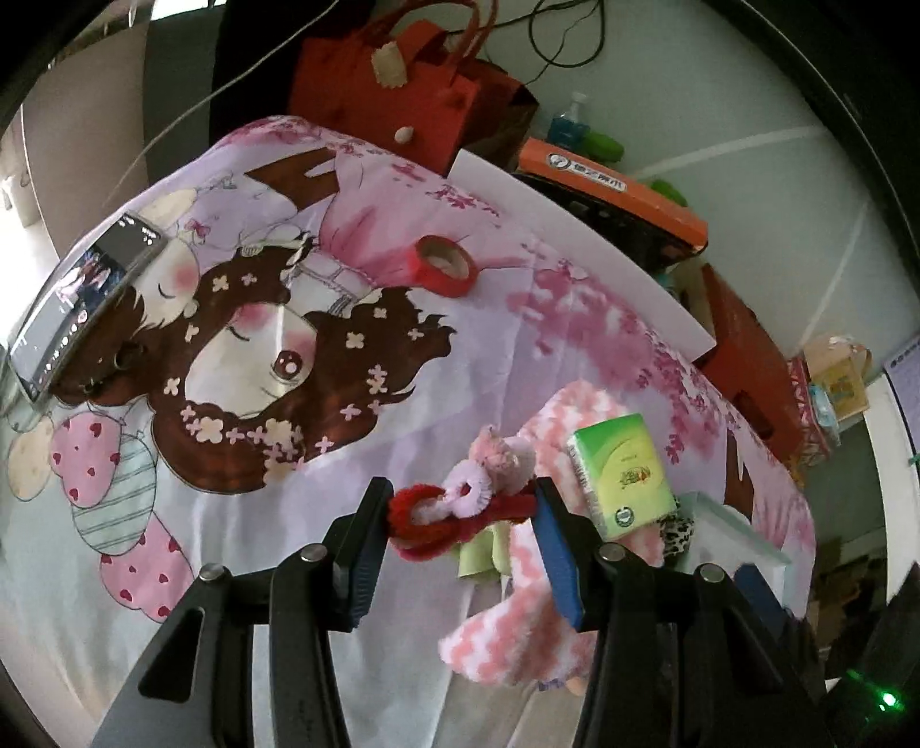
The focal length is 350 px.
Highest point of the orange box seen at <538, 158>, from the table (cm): 11.8
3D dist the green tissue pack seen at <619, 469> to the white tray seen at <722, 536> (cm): 23.5
